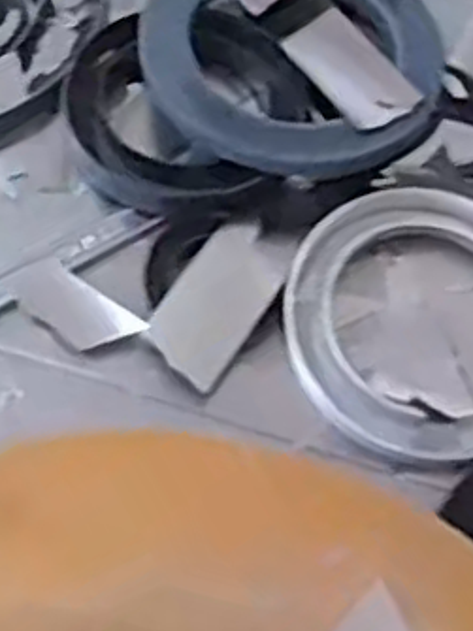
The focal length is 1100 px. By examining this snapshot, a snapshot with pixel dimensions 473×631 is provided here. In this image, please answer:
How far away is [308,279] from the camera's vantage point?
1.732ft

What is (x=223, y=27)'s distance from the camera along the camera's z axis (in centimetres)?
58.5

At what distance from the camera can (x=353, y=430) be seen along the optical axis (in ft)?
1.66

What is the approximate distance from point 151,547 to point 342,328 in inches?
6.00

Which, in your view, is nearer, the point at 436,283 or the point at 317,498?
the point at 317,498

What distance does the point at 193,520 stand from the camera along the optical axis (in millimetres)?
439

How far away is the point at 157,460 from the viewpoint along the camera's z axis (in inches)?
17.58

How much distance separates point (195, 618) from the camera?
42.8 cm

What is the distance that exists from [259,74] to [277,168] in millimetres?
69

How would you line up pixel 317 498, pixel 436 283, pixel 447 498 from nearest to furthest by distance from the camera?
pixel 317 498
pixel 447 498
pixel 436 283

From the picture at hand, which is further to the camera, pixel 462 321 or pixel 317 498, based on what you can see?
pixel 462 321

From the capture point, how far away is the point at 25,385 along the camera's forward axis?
51.3 cm

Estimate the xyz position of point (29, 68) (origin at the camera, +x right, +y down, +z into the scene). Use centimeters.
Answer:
(-11.2, -13.2, 57.7)

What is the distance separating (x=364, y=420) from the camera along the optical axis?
0.51 meters

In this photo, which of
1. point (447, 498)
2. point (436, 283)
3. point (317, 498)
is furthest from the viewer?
point (436, 283)

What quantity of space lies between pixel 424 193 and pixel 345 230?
0.153 ft

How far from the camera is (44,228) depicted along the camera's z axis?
552 millimetres

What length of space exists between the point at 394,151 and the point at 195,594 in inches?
9.31

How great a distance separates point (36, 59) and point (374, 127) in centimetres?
18.7

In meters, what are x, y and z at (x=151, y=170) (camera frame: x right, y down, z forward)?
(-0.043, -0.073, 0.547)

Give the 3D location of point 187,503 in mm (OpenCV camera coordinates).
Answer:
(-19, 72, 441)

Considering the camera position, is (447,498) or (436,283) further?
(436,283)
